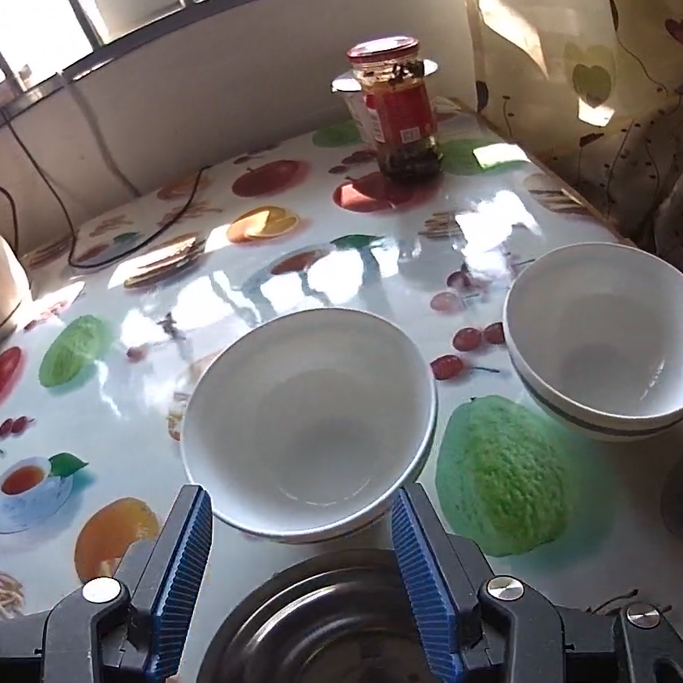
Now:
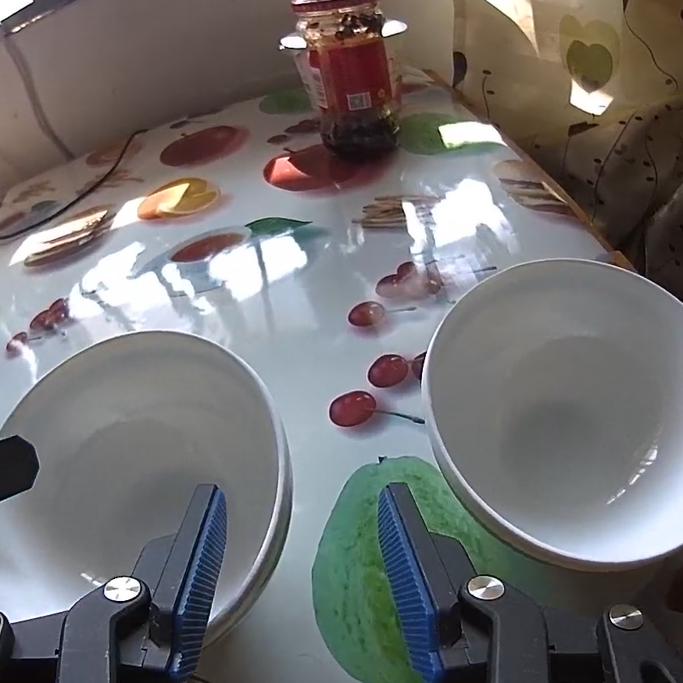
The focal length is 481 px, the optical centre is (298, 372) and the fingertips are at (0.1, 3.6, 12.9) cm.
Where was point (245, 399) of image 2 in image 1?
[394, 356]
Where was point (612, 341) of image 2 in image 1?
[624, 295]
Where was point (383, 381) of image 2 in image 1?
[465, 347]
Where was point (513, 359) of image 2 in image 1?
[558, 314]
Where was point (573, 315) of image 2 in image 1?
[594, 280]
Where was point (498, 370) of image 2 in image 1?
[550, 324]
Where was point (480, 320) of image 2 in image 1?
[532, 291]
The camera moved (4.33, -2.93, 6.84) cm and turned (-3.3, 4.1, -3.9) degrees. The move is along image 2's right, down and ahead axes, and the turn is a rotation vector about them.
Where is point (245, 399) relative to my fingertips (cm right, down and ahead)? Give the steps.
Same point in image 1: (394, 356)
Lens distortion: small
Without the rotation = (394, 356) rotated by (3.3, -4.1, 3.9) degrees = (361, 334)
Shift in x = 361 - 245 = 116 px
Pixels from centre = 361 - 298 = 63 px
Depth = (focal length · move right - pixels from centre · move ahead) / shift = (481 · 4.33 - 63 · 6.84) / 116 = (2082.73 - 430.92) / 116 = 1651.81 / 116 = 14.2 cm
Right of the camera = (x - centre x) · depth / focal length = (245 - 298) · 14.2 / 481 = -1.6 cm
Down from the camera = (y - centre y) · depth / focal length = (399 - 372) · 14.2 / 481 = 0.8 cm
Offset = (right, down, depth) - fingertips = (-1.6, 0.8, 14.2) - (0.1, 3.6, 12.9) = (-1.7, -2.8, 1.3) cm
Would closing now pinch that exact spot? no
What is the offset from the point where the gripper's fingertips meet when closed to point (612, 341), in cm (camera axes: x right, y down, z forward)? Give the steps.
Same point in image 1: (624, 295)
Lens distortion: too large to triangulate
Estimated depth ≈ 14.7 cm
Right of the camera ≈ 11.3 cm
Down from the camera ≈ -1.1 cm
Offset = (right, down, depth) - fingertips = (11.3, -1.1, 14.7) - (0.1, 3.6, 12.9) = (11.2, -4.7, 1.8) cm
Would closing now pinch that exact spot? no
